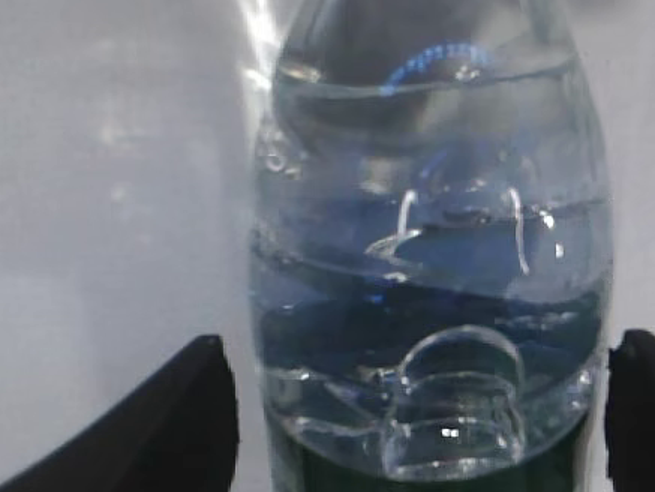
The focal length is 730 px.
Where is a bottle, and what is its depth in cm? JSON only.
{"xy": [450, 111], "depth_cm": 14.4}
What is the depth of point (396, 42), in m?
0.14
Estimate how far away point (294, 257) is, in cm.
14.9
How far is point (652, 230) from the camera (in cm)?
16.7
